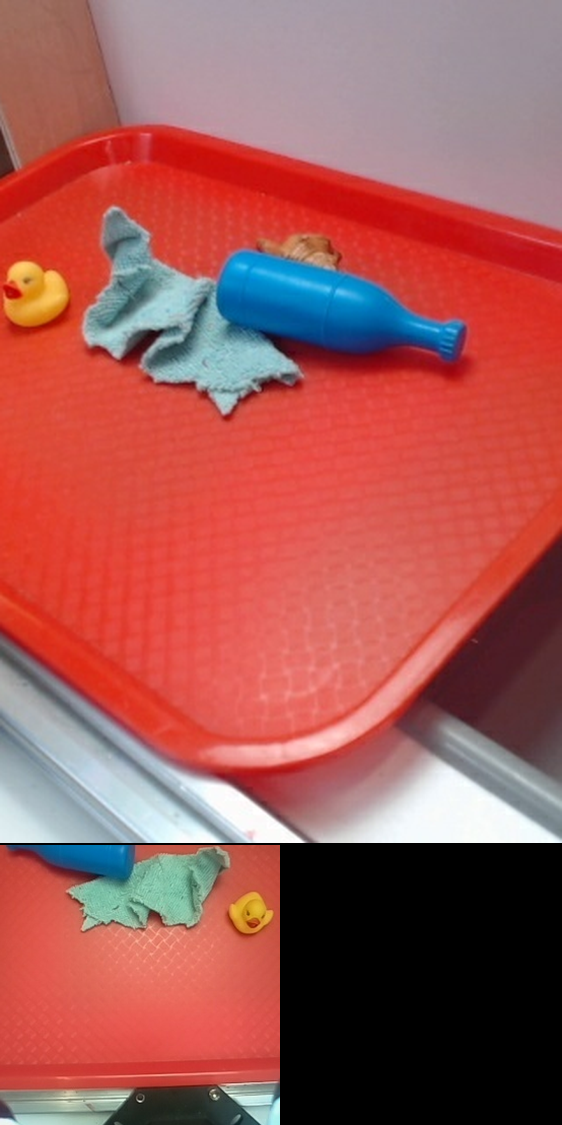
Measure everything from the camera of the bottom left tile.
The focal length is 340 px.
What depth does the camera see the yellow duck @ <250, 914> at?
27.6 centimetres
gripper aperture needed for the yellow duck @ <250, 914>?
3.1 centimetres
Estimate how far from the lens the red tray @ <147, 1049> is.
28.2 centimetres
